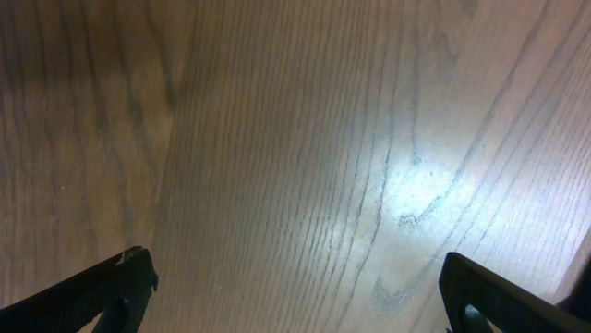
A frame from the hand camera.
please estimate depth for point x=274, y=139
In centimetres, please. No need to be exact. 21 cm
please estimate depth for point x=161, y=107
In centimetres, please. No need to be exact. 19 cm
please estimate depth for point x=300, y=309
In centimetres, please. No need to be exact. 25 cm
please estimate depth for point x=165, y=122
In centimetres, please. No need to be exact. 19 cm
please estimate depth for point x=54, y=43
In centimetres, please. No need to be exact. 18 cm
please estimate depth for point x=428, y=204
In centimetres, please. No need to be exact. 24 cm
